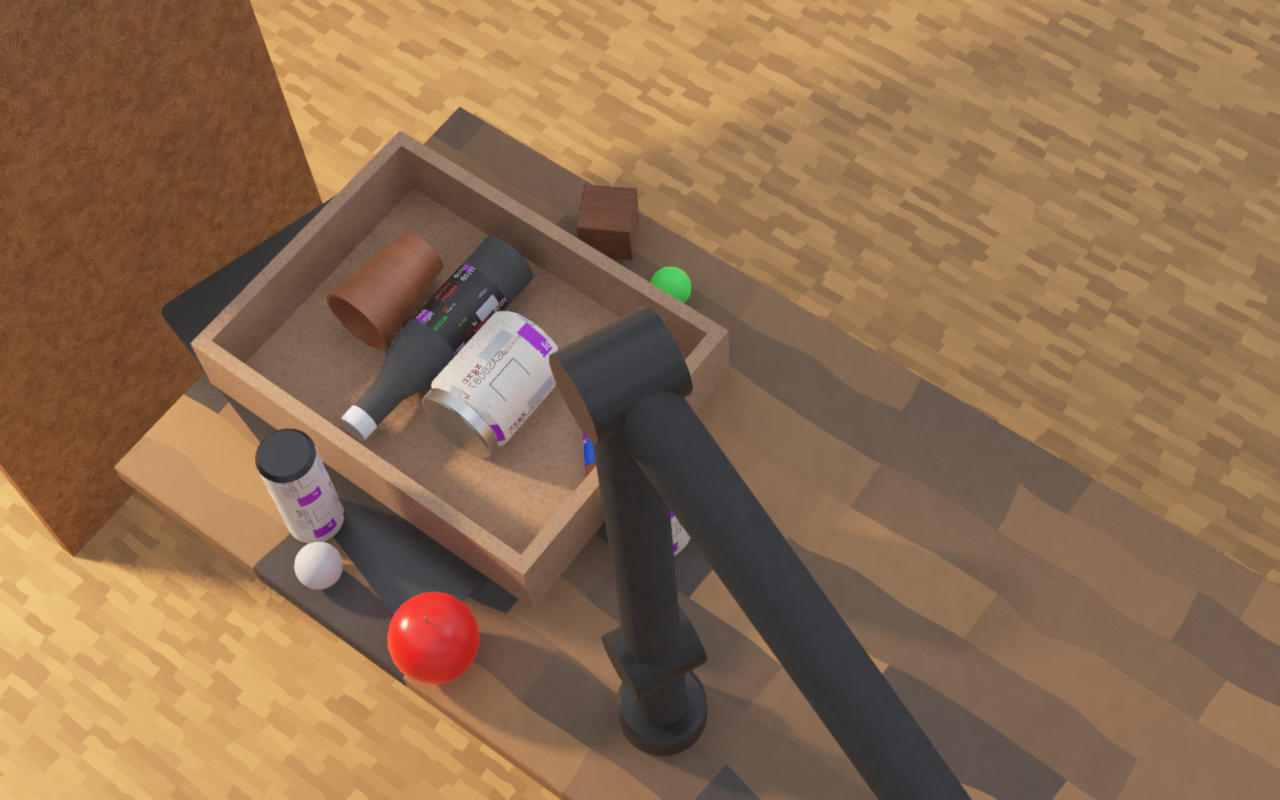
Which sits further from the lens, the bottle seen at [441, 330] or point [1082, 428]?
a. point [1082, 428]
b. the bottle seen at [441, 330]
a. point [1082, 428]
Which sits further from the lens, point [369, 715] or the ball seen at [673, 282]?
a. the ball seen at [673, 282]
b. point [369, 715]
b. point [369, 715]
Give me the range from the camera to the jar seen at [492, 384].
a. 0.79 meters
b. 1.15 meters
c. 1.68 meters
c. 1.68 meters
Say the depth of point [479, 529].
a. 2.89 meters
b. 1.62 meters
b. 1.62 meters
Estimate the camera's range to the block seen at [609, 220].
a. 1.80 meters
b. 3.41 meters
a. 1.80 meters
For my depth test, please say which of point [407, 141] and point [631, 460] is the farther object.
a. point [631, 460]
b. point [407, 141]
b. point [407, 141]
